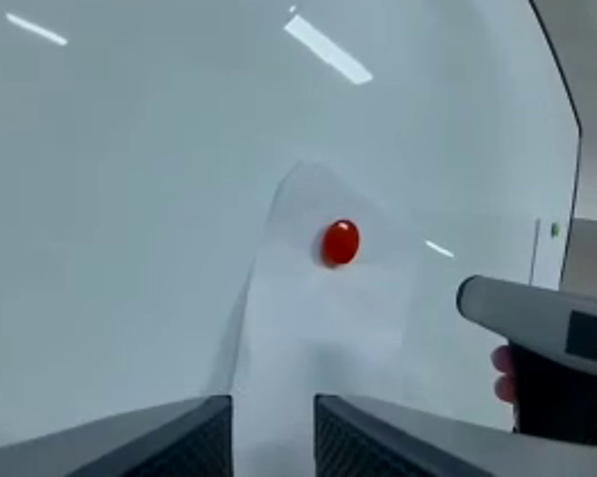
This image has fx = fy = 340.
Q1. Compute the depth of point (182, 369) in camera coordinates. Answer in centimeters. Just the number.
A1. 16.6

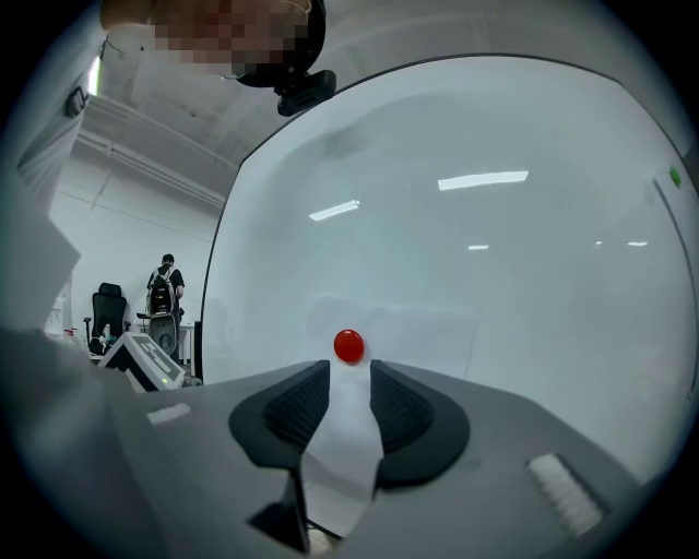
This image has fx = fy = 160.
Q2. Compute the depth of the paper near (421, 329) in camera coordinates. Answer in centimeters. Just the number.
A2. 11.8

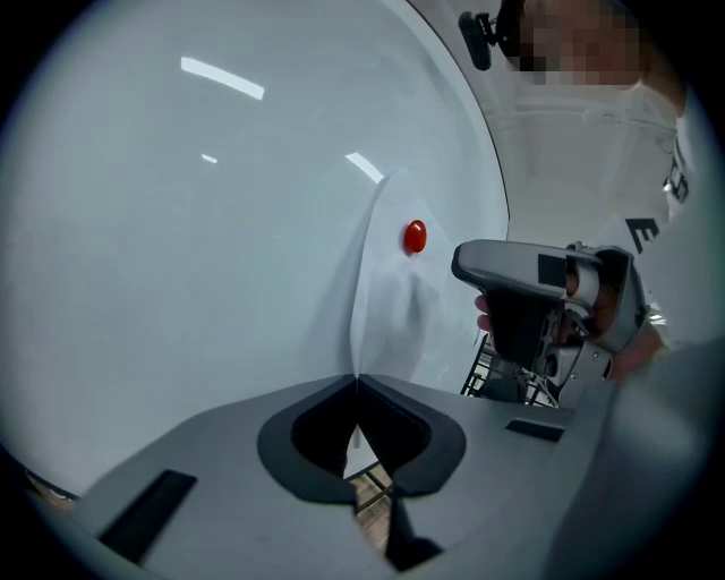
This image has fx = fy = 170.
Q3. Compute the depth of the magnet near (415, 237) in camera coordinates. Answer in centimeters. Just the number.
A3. 13.6

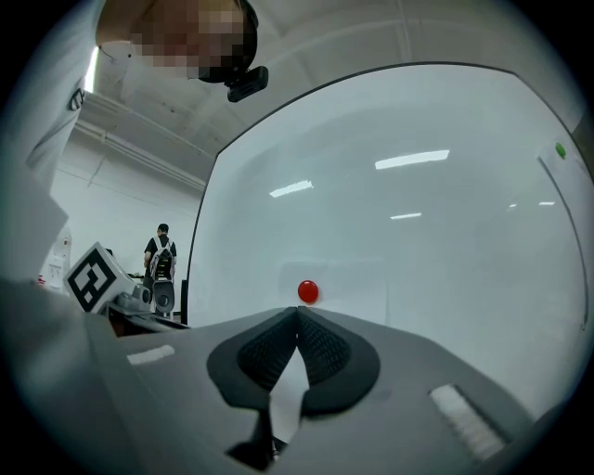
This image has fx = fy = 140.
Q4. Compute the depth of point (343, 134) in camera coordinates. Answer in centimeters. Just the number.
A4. 21.0

